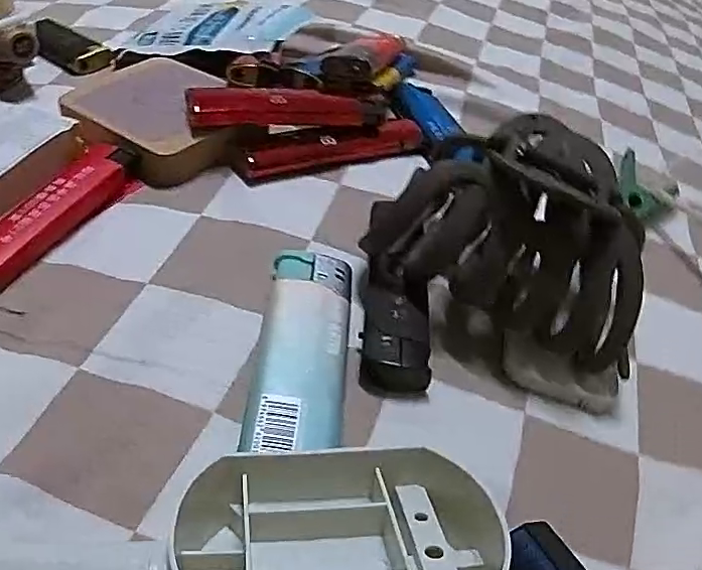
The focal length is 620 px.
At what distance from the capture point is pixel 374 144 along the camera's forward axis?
24.8cm

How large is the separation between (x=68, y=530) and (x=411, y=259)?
0.380 feet

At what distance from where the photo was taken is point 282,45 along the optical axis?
0.899ft

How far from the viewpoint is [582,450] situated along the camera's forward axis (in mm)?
162

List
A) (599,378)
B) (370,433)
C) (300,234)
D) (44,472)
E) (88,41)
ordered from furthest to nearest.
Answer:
(88,41), (300,234), (599,378), (370,433), (44,472)

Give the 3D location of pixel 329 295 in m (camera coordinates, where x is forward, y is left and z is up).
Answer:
(0.178, 0.006, -0.003)

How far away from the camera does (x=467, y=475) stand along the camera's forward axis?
11.7cm

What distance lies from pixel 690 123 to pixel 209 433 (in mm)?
360

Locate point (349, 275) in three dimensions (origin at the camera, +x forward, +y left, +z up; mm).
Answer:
(189, 0, 3)

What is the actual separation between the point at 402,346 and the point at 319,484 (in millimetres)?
58

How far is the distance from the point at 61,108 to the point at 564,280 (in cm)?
20.0

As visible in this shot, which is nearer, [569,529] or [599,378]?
[569,529]

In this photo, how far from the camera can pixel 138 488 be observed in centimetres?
12.9

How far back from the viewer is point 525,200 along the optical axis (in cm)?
16.5

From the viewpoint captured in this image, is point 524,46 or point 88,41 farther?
point 524,46

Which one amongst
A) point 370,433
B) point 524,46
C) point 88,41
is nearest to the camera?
point 370,433

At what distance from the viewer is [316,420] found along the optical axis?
0.145 m

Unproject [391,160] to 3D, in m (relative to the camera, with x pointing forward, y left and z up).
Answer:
(0.251, -0.017, 0.050)

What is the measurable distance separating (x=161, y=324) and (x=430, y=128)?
5.85 inches

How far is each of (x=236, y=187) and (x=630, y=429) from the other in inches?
6.14

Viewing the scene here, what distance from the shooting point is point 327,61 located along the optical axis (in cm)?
25.2

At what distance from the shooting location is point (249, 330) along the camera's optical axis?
173 mm

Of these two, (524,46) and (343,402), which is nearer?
(343,402)
